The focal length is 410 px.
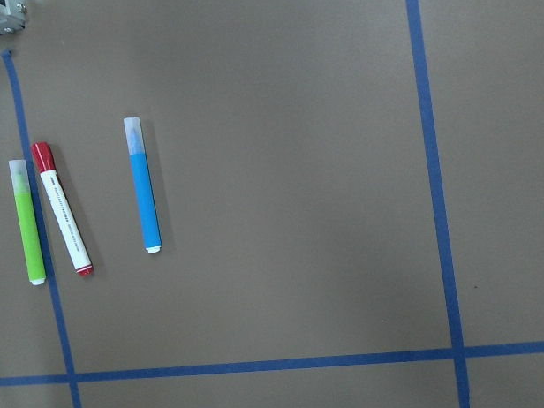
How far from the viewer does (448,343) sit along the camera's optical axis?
1.186 ft

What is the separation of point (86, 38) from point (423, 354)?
1.453 feet

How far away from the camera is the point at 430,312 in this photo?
1.189 ft

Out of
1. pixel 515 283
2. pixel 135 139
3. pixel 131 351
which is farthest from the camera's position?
pixel 131 351

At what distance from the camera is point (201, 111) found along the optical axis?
1.277ft

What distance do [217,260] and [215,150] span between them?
106 mm

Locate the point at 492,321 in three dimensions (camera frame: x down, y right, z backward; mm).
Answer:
(101, 190, -353)

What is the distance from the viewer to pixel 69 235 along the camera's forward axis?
415 mm

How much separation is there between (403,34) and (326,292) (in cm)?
23.8

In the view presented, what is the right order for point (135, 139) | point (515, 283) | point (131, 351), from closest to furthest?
point (515, 283)
point (135, 139)
point (131, 351)

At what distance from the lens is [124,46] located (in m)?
0.399

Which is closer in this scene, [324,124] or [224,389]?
[324,124]

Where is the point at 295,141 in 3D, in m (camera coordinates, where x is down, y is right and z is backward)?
(-0.057, 0.021, -0.374)

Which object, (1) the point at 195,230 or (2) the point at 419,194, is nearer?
(2) the point at 419,194

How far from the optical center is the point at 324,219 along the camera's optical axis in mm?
374

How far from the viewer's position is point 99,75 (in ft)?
1.334

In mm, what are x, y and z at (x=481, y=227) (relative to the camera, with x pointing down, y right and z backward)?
(20, 179, -349)

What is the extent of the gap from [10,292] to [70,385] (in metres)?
0.122

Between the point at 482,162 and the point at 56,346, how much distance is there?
463 millimetres

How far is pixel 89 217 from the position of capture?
422 mm

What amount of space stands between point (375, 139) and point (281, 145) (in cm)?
8.5

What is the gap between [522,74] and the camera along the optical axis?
33.3 cm
